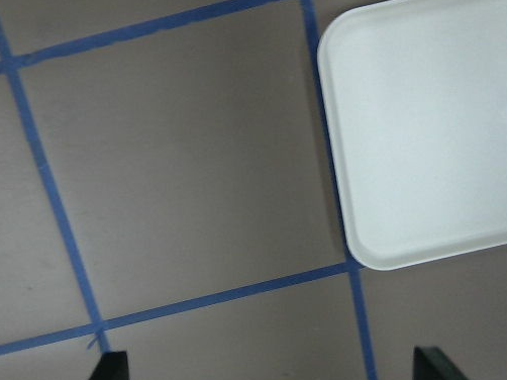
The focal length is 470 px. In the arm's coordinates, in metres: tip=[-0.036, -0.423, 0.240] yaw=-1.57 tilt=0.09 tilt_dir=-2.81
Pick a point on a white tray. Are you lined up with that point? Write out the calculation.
White tray: at (438, 77)
Where the gripper would land: (238, 200)
Gap right in the picture ~ 0.167 m
Gap up in the picture ~ 0.101 m
Picture right, in the arm's axes = (cos(yaw), sin(yaw)) = (cos(-1.57), sin(-1.57)) = (0.001, -1.000)
Picture up, in the arm's axes = (-sin(yaw), cos(yaw)) = (1.000, 0.001)
Move = gap right * picture right + gap up * picture up = 0.167 * (0.001, -1.000) + 0.101 * (1.000, 0.001) = (0.101, -0.167) m
Goal = tip + move = (-0.036, -0.423) + (0.101, -0.167) = (0.065, -0.590) m
Distance to move = sqrt(0.101**2 + (-0.167)**2) = 0.195 m
Lined up (within 0.02 m)? 0.195 >= 0.02, so no
